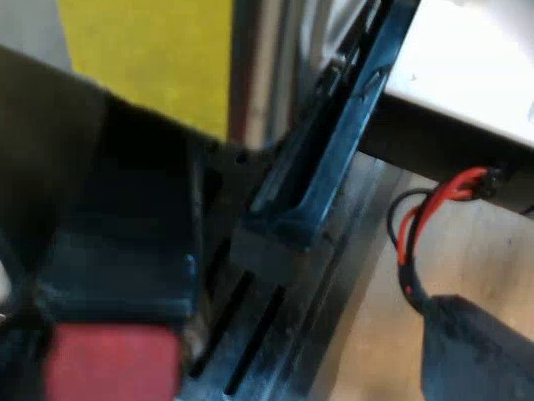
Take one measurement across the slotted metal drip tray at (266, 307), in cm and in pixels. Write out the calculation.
Physical size ≈ 4.6 cm
Opposite edges: (226, 260), (320, 309)
Size in the image = sqrt((320 - 226)^2 + (309 - 260)^2) = 106 px
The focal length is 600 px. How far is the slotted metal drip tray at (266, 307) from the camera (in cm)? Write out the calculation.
Depth = focal length * physical size / size in the image = 600 * 4.6 / 106 = 26.0 cm
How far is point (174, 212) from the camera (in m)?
0.099
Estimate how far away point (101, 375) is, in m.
0.091
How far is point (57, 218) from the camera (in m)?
0.261
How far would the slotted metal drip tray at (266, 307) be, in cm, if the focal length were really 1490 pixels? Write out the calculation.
Depth = focal length * physical size / size in the image = 1490 * 4.6 / 106 = 64.7 cm
